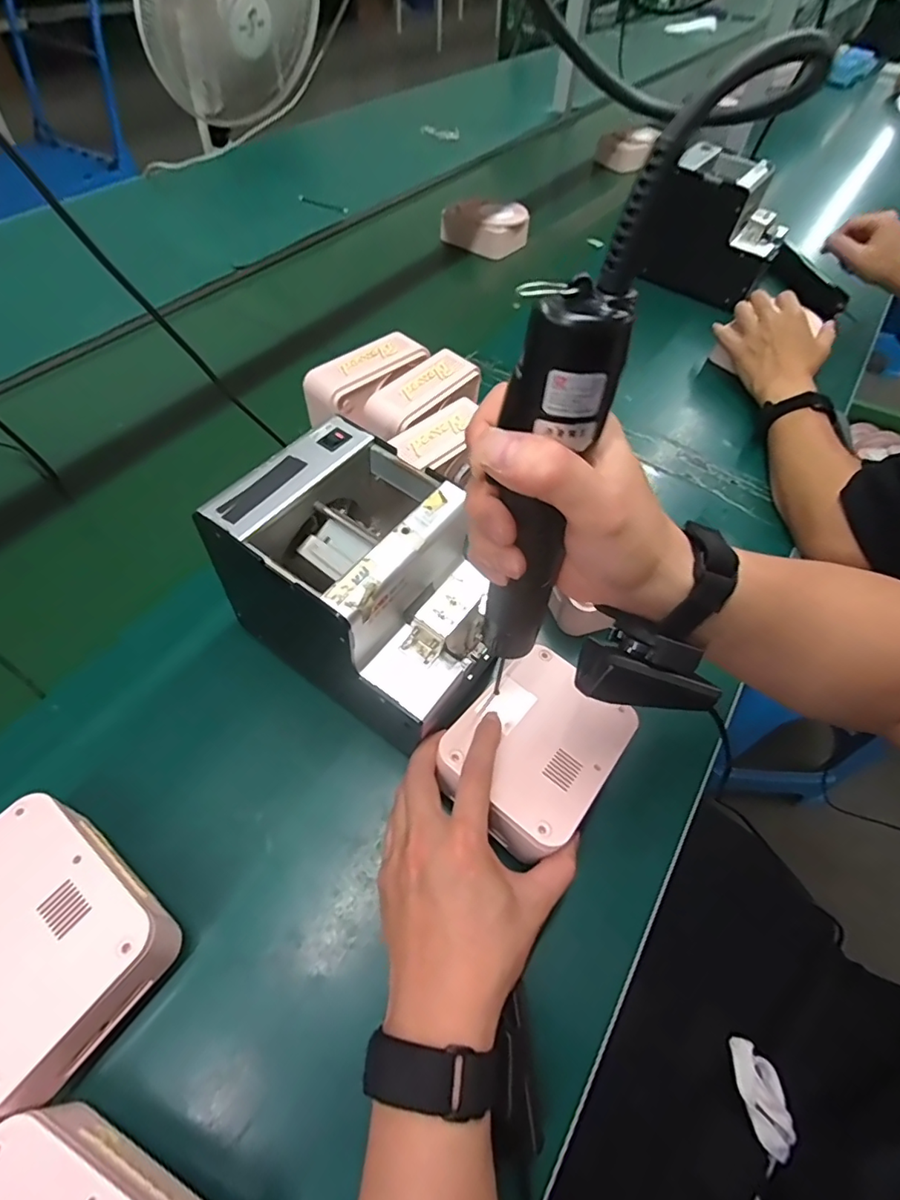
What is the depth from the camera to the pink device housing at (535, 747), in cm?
36.4
